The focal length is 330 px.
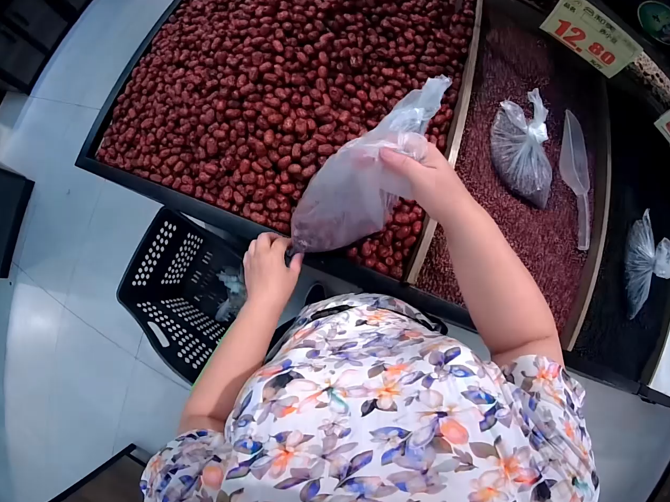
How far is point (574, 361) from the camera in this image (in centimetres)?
55.3

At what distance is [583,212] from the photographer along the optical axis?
21.27 inches

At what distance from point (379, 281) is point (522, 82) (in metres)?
0.57

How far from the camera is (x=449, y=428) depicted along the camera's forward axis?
0.698ft

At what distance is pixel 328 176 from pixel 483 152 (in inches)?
14.50

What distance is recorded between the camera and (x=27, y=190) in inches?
61.18

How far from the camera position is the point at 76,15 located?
6.053 feet

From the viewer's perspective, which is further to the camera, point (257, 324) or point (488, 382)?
point (257, 324)

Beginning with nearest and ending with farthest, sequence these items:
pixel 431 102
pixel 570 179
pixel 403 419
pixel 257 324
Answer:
1. pixel 403 419
2. pixel 431 102
3. pixel 257 324
4. pixel 570 179

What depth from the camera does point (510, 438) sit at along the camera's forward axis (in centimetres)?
19.7

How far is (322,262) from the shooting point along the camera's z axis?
1.812 ft

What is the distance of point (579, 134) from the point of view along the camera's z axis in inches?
21.53

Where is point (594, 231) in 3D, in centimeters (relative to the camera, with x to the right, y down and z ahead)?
(59.1, -4.3, 55.8)

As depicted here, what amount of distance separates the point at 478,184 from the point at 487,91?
8.37 inches

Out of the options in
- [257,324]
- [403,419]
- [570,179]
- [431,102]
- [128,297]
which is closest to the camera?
[403,419]

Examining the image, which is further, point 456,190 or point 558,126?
point 558,126

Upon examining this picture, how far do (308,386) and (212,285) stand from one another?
117.8 centimetres

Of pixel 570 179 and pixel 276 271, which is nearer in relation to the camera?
pixel 276 271

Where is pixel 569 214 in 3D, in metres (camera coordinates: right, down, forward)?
(0.517, -0.076, 0.571)

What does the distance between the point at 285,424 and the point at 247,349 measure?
8.09 inches

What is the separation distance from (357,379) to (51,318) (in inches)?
89.49

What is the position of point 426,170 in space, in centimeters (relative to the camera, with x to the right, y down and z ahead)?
(9.1, -7.7, 30.2)

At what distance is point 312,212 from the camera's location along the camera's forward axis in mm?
463
